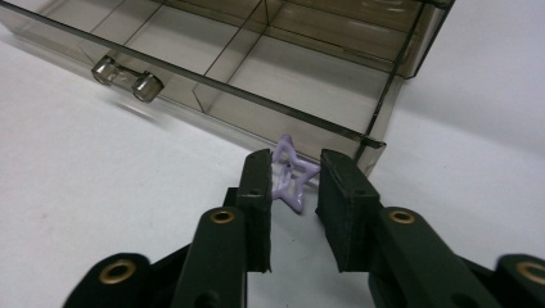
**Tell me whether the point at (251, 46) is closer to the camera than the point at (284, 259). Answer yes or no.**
No.

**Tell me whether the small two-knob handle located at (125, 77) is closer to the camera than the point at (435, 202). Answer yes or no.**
No.

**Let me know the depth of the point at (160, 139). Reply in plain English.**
Roughly 12.9 centimeters.

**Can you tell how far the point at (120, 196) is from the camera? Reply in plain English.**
It's about 11.7 centimeters away.

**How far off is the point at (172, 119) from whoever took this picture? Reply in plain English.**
It's roughly 13.4 centimeters from the lens.

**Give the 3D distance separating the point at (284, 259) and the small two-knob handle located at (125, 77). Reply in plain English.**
~10.6 centimeters

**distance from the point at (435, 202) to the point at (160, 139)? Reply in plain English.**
The distance is about 11.9 centimeters.

